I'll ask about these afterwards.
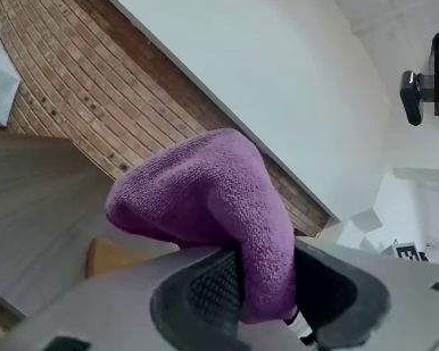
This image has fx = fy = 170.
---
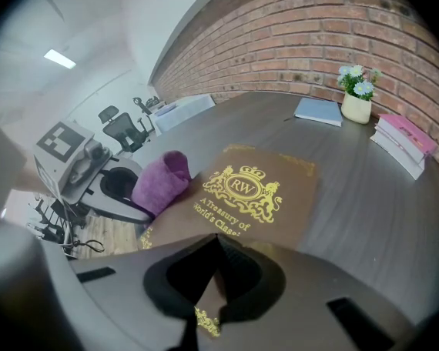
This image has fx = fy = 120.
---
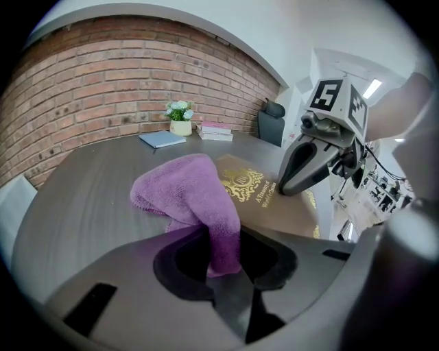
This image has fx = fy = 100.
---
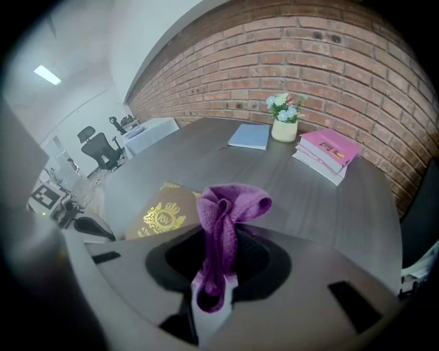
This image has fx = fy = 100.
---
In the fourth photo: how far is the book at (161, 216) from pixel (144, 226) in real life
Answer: ~0.043 m
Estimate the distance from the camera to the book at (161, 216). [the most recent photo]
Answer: ~0.177 m
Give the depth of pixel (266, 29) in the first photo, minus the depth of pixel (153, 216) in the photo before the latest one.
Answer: 0.682 m
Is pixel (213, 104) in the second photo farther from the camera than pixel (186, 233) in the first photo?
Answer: Yes
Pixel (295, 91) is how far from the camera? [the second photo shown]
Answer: ~0.453 m
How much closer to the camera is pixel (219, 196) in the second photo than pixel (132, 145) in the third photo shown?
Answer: 0.197 m
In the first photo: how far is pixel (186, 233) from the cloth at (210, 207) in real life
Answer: ~0.026 m
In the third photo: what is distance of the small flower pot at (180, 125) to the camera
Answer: ~0.475 m
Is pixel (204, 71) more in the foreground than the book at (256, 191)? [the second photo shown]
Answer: No
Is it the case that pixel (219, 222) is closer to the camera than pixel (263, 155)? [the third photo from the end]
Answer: Yes
